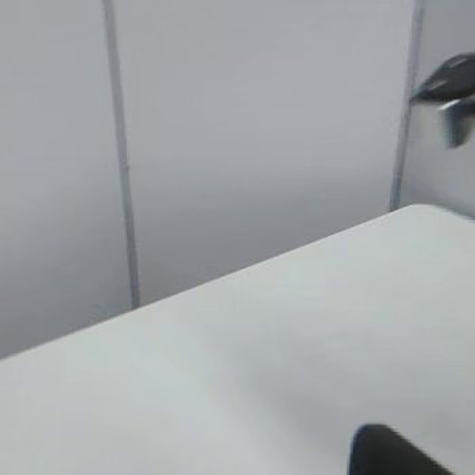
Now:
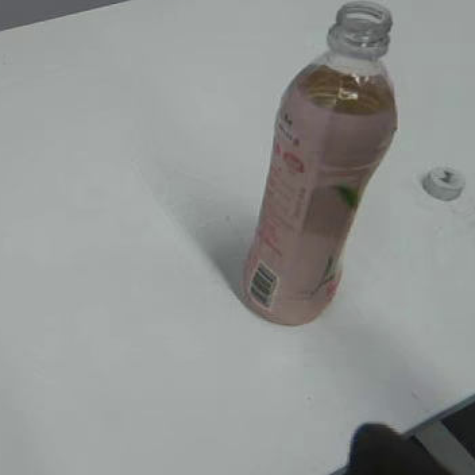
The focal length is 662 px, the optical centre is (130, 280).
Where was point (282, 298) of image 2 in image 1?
out of view
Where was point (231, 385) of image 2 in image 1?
out of view
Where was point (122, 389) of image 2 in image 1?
out of view
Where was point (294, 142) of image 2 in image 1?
out of view
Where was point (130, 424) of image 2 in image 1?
out of view
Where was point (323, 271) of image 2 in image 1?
out of view
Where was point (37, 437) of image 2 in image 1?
out of view
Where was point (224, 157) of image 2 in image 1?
out of view
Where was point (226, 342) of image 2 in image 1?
out of view
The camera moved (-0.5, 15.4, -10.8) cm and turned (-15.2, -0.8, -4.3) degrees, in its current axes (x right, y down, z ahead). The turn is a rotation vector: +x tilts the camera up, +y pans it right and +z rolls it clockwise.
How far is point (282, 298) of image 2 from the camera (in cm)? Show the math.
Match in image 1: out of view, so can't triangulate
Depth ≈ 45.0 cm
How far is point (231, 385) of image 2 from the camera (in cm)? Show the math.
Match in image 1: out of view, so can't triangulate
Depth ≈ 43.6 cm
